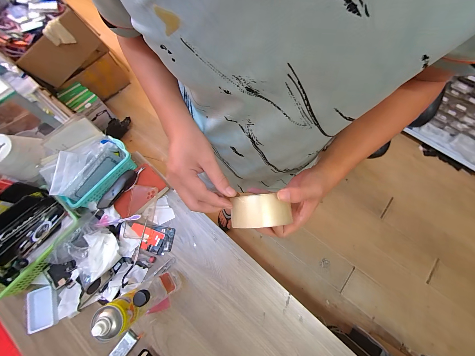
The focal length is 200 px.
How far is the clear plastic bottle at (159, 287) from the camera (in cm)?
49.8
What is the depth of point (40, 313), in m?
0.557
